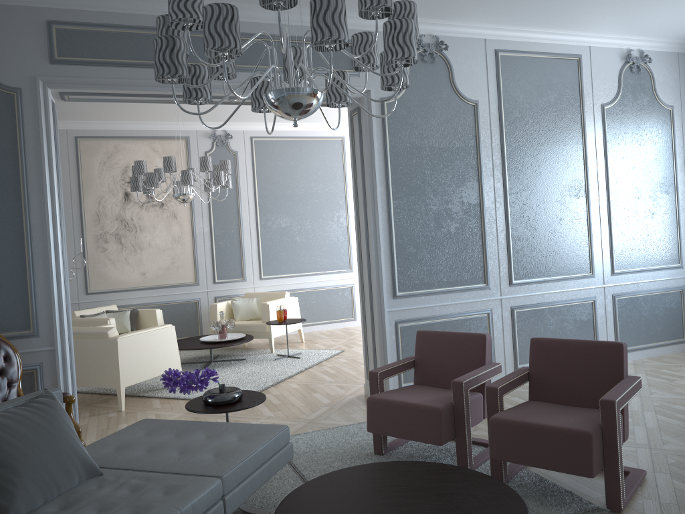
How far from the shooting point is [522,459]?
2.52m

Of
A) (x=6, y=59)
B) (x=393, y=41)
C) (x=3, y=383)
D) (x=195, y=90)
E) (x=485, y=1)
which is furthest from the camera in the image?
(x=485, y=1)

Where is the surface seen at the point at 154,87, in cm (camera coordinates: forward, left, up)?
(370, 118, 99)

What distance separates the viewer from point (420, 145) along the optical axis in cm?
435

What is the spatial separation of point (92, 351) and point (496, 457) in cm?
333

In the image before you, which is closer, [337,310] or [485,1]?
[485,1]

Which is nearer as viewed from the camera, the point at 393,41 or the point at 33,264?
the point at 393,41

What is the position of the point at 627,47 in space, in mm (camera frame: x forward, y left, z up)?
(5073, -2434, 1705)

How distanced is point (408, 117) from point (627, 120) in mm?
2091

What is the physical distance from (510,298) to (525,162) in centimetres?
108

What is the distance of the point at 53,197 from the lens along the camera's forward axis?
3.49 m

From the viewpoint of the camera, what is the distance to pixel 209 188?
631cm

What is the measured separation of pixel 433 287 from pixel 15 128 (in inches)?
114

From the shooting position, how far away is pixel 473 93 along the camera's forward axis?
178 inches

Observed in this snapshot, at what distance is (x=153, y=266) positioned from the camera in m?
7.15

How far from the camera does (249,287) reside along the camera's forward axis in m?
7.56

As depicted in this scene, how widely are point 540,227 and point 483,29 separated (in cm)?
160

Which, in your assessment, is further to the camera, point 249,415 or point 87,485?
point 249,415

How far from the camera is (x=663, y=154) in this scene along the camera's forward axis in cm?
521

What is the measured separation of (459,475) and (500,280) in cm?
248

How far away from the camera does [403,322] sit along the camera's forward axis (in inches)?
168

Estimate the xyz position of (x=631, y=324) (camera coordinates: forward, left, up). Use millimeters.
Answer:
(5051, -2458, -661)

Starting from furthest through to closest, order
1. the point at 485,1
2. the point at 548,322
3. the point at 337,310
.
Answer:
the point at 337,310 → the point at 548,322 → the point at 485,1
